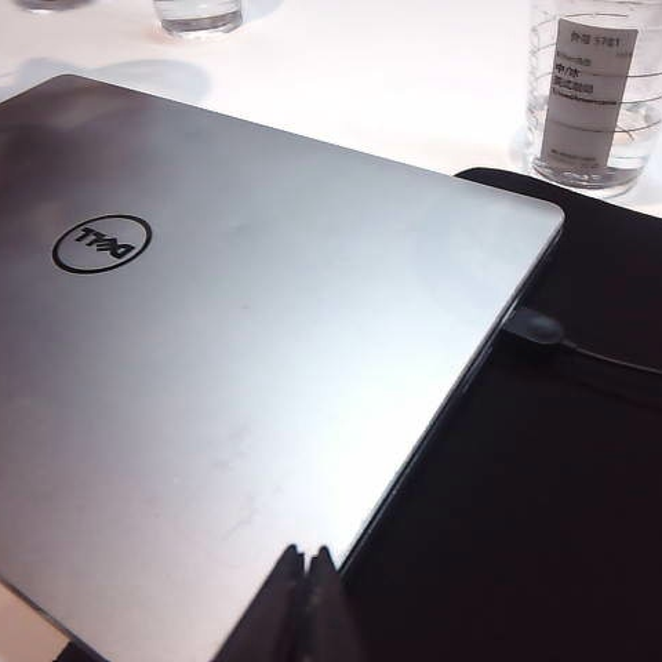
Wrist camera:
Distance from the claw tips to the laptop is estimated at 14.3cm.
